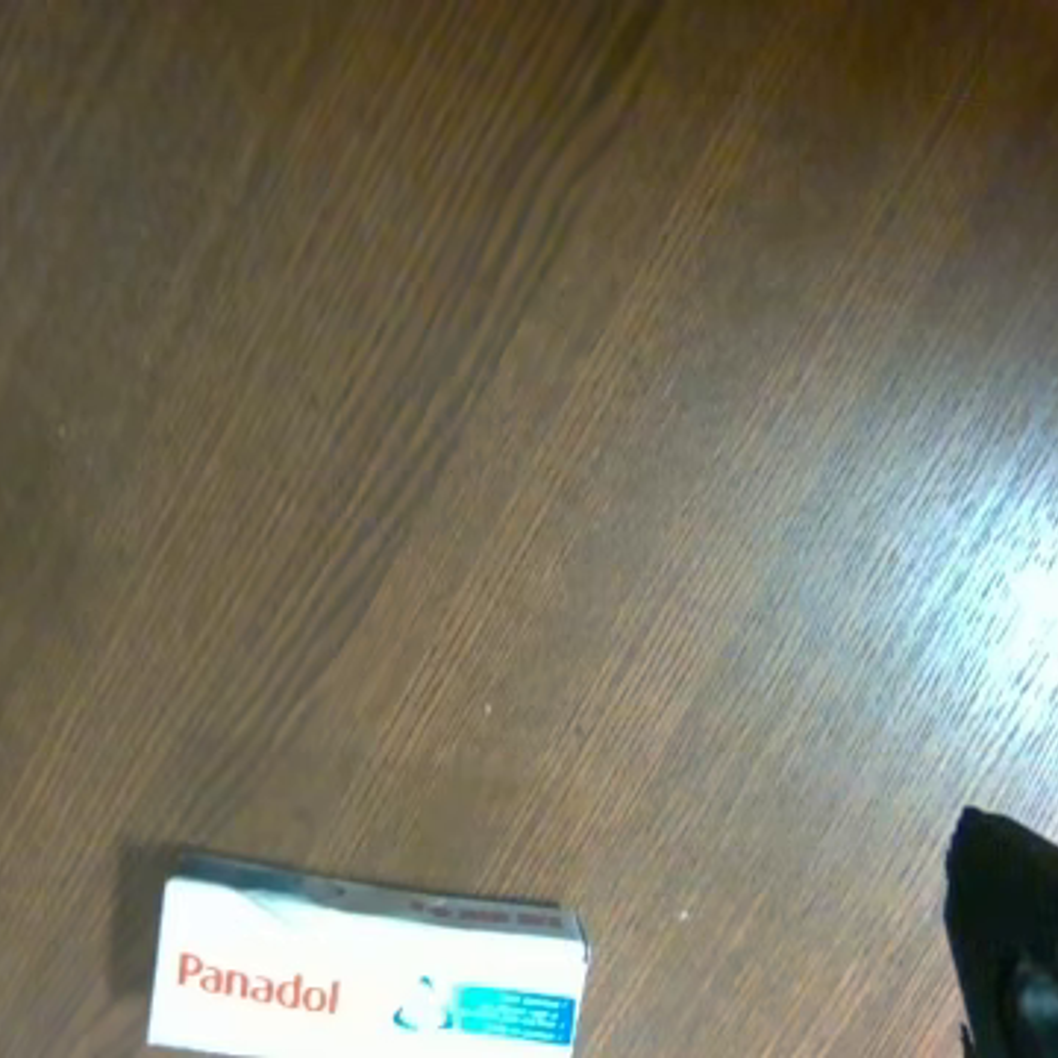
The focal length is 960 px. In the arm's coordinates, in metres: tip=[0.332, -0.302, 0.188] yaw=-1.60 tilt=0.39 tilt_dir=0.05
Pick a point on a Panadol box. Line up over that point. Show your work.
Panadol box: at (362, 985)
Going straight down, the gripper lands at: (439, 615)
Gap right in the image ≈ -0.021 m
Gap up in the image ≈ -0.101 m
Image right, in the arm's axes = (cos(yaw), sin(yaw)) = (cos(-1.60), sin(-1.60)) = (-0.029, -1.000)
Image up, in the arm's axes = (-sin(yaw), cos(yaw)) = (1.000, -0.029)
Move = gap right × image right + gap up × image up = -0.021 × (-0.029, -1.000) + (-0.101) × (1.000, -0.029) = (-0.100, 0.024) m
New position = tip + move = (0.332, -0.302) + (-0.100, 0.024) = (0.232, -0.278) m
Distance to move = √((-0.100)² + 0.024²) = 0.103 m
Lined up already (within 0.02 m)? 0.103 ≥ 0.02, so no
